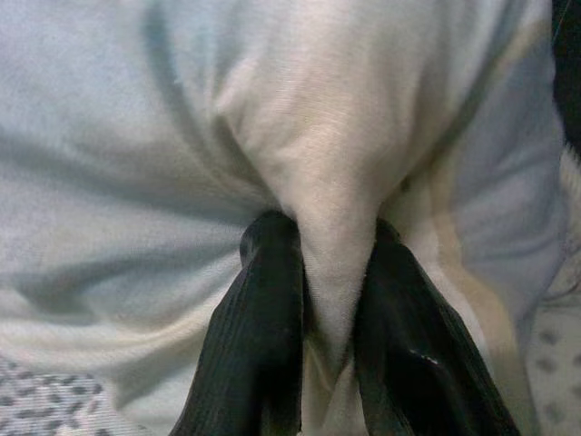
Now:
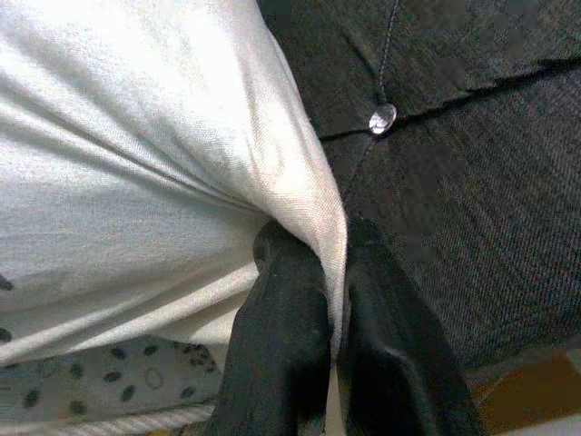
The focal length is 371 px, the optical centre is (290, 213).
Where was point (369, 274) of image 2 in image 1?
on the gripper
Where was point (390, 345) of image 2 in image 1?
on the gripper
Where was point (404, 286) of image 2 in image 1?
on the gripper
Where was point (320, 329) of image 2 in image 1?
on the gripper
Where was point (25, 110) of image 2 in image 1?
out of view
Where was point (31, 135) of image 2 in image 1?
out of view
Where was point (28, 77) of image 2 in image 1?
out of view
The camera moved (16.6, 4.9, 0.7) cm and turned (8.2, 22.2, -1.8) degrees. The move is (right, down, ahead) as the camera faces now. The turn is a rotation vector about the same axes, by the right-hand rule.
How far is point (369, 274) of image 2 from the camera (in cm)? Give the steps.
Match in image 1: it moves with the camera, so can't triangulate
Depth by eye ≈ 6.6 cm
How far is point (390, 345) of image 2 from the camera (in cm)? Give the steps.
Match in image 1: it moves with the camera, so can't triangulate
Depth by eye ≈ 5.7 cm
